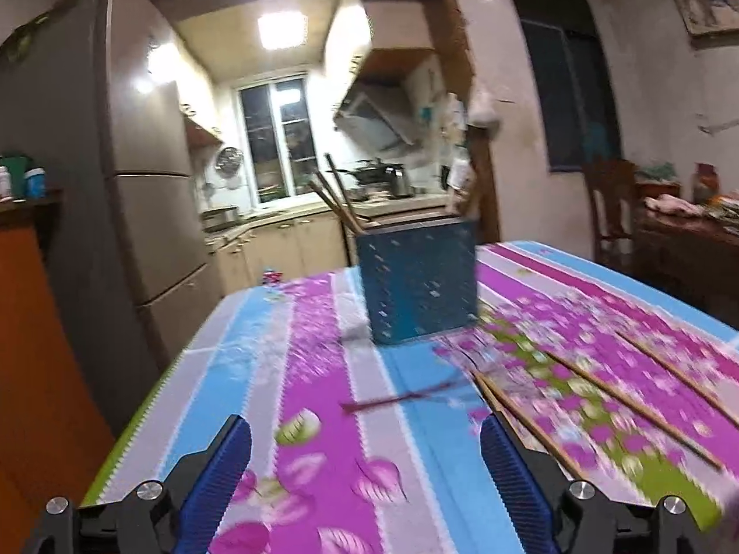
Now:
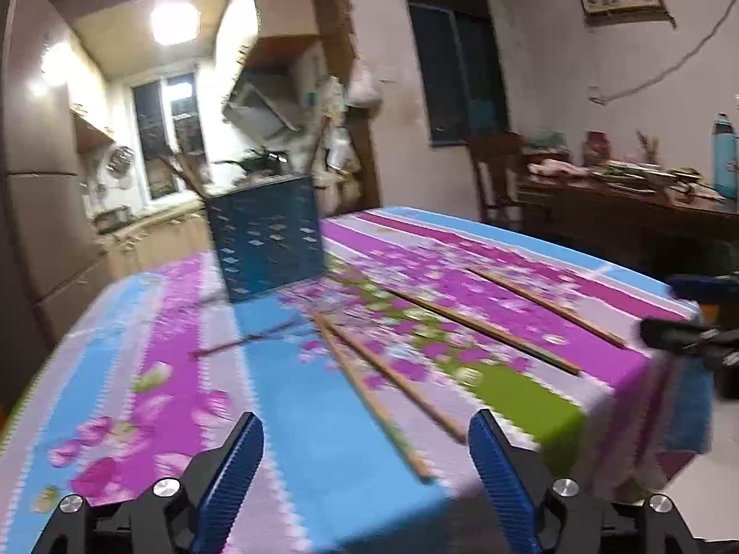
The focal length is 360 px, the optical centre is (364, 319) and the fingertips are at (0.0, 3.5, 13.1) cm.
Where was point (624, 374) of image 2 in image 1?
out of view
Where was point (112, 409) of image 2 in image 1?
[253, 460]
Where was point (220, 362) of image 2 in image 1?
[380, 422]
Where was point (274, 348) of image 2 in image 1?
[439, 412]
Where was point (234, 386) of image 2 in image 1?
[402, 456]
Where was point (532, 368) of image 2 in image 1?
[685, 461]
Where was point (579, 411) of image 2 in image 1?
[718, 509]
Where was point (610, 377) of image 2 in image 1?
out of view
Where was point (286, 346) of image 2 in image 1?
[452, 412]
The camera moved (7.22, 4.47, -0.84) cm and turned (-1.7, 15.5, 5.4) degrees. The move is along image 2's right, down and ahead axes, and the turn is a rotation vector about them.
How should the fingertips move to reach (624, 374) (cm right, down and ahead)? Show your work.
In image 1: out of view, so can't triangulate
Estimated depth ~ 21.3 cm
Right of the camera ~ 19.2 cm
Down from the camera ~ 4.1 cm
Offset = (right, down, depth) - fingertips = (19.2, 4.1, 21.3) - (0.0, 3.5, 13.1) = (19.2, 0.6, 8.2) cm
Between the fingers? no
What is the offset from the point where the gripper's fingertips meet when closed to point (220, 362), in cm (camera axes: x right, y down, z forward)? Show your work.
In image 1: (380, 422)
Lens distortion: too large to triangulate
Estimated depth ~ 31.6 cm
Right of the camera ~ -13.5 cm
Down from the camera ~ 4.0 cm
Offset = (right, down, depth) - fingertips = (-13.5, 4.0, 31.6) - (0.0, 3.5, 13.1) = (-13.5, 0.5, 18.5) cm
Between the fingers? no
